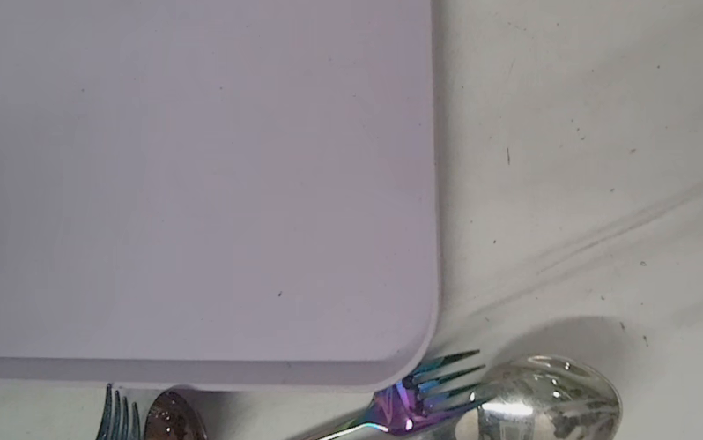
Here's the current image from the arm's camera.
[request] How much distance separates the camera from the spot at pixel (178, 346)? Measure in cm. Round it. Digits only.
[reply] 30
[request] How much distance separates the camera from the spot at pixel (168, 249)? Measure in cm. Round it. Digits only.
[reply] 30
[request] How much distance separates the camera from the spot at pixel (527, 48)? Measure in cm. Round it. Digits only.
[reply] 23
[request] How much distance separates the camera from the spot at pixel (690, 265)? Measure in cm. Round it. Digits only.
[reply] 20
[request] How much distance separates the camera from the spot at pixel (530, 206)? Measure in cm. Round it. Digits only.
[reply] 23
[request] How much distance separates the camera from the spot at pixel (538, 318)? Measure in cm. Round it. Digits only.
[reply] 23
